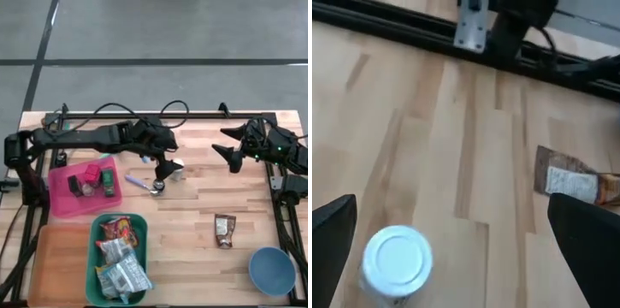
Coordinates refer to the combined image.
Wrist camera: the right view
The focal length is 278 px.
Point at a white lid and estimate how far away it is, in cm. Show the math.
Location: (397, 256)
Edge pixels: (363, 261), (432, 261)
Size in the image = 432 − 363 = 69 px
Physical size ≈ 4.4 cm
Depth = focal length × physical size ÷ size in the image = 278 × 4.4 ÷ 69 = 17.7 cm
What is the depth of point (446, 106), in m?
0.403
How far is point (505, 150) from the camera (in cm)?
37.9
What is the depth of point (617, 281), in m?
0.073
